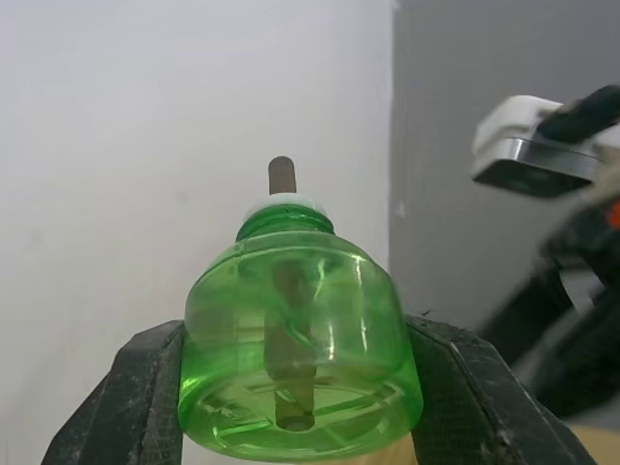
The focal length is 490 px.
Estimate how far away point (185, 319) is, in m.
0.099
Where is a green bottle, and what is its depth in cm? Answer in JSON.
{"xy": [298, 365], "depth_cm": 7.5}
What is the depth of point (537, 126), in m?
0.166
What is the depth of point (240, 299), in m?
0.086
